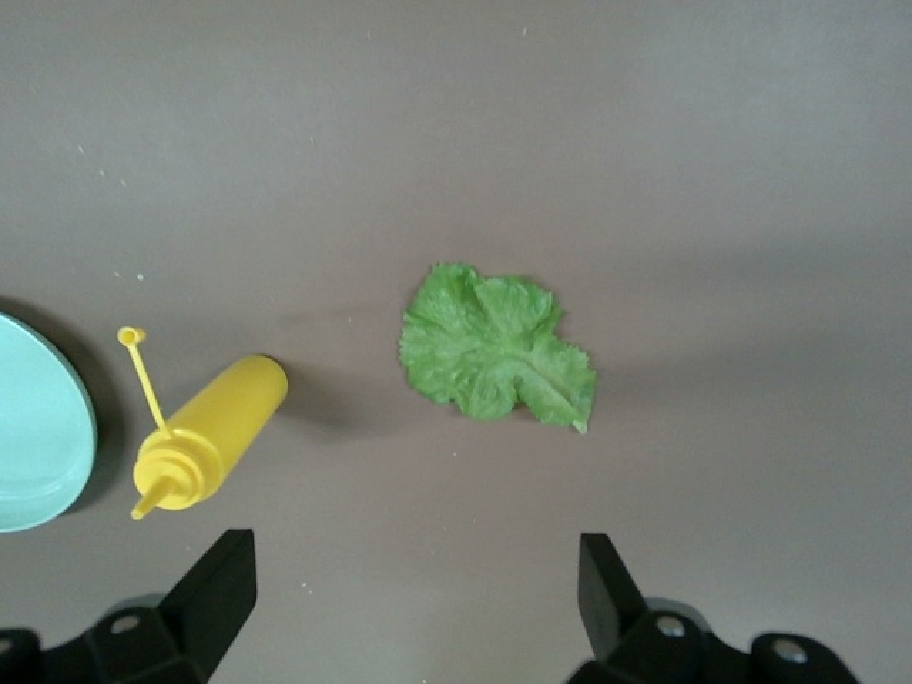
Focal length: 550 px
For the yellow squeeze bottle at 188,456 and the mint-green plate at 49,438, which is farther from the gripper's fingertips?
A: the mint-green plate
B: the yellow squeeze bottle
A
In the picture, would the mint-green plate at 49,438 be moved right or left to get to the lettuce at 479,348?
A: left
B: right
B
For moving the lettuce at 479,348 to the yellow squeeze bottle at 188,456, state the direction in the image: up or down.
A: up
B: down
B
